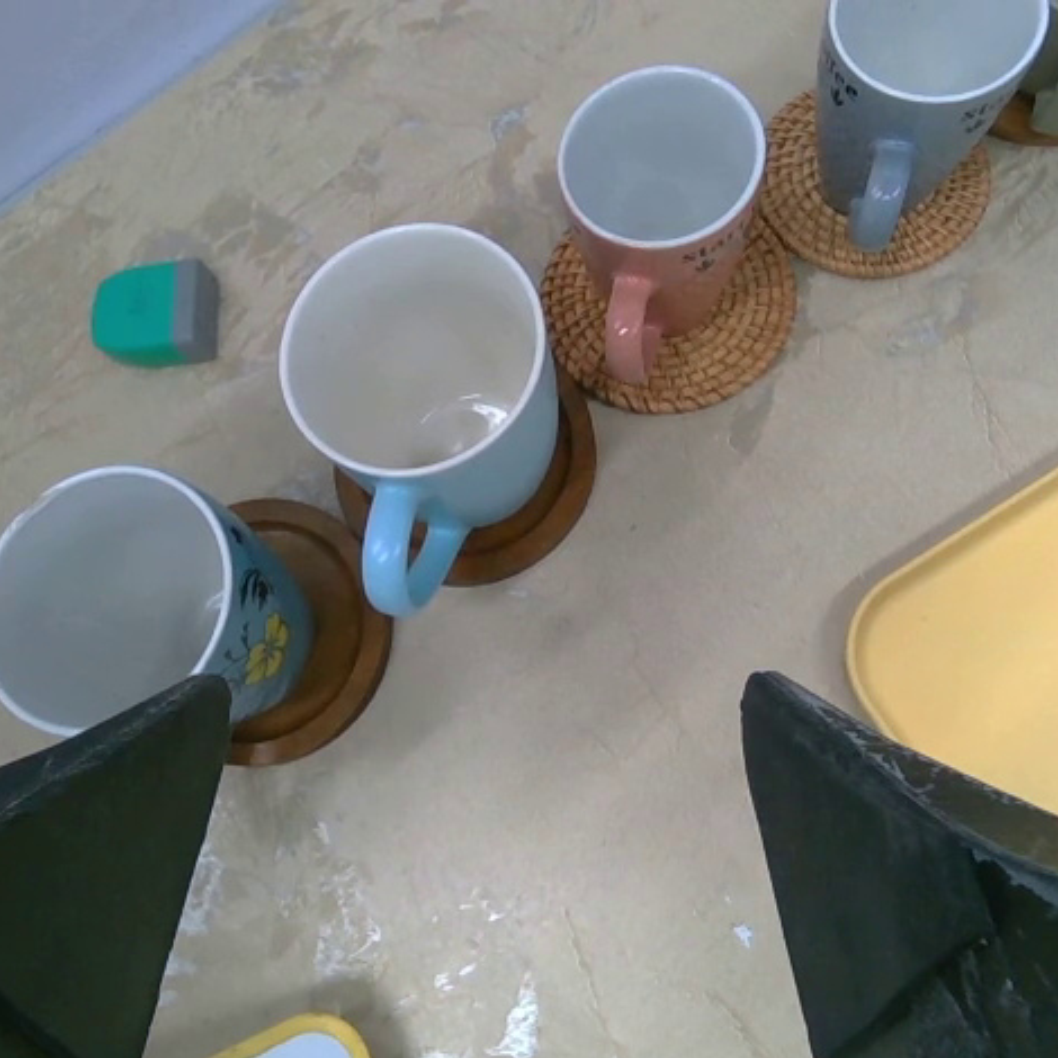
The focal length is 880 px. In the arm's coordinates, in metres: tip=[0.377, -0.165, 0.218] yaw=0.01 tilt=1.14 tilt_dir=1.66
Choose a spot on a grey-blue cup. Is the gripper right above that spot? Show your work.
Grey-blue cup: pixel (917, 73)
Where the gripper would land: (590, 764)
Offset right in the picture ≈ 0.131 m
Offset up in the picture ≈ 0.234 m
Picture right, in the arm's axes = (cos(yaw), sin(yaw)) = (cos(0.01), sin(0.01)) = (1.000, 0.010)
Picture up, in the arm's axes = (-sin(yaw), cos(yaw)) = (-0.010, 1.000)
Move = offset right × picture right + offset up × picture up = 0.131 × (1.000, 0.010) + 0.234 × (-0.010, 1.000) = (0.129, 0.235) m
New position = tip + move = (0.377, -0.165) + (0.129, 0.235) = (0.506, 0.070) m
Distance to move = √(0.129² + 0.235²) = 0.268 m
Lined up (within 0.02 m)? 0.268 ≥ 0.02, so no
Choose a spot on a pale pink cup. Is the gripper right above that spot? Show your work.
Pale pink cup: pixel (662, 147)
Where the gripper would land: (590, 764)
Offset right in the picture ≈ 0.039 m
Offset up in the picture ≈ 0.213 m
Picture right, in the arm's axes = (cos(yaw), sin(yaw)) = (cos(0.01), sin(0.01)) = (1.000, 0.010)
Picture up, in the arm's axes = (-sin(yaw), cos(yaw)) = (-0.010, 1.000)
Move = offset right × picture right + offset up × picture up = 0.039 × (1.000, 0.010) + 0.213 × (-0.010, 1.000) = (0.037, 0.213) m
New position = tip + move = (0.377, -0.165) + (0.037, 0.213) = (0.414, 0.048) m
Distance to move = √(0.037² + 0.213²) = 0.216 m
Lined up (within 0.02 m)? 0.216 ≥ 0.02, so no
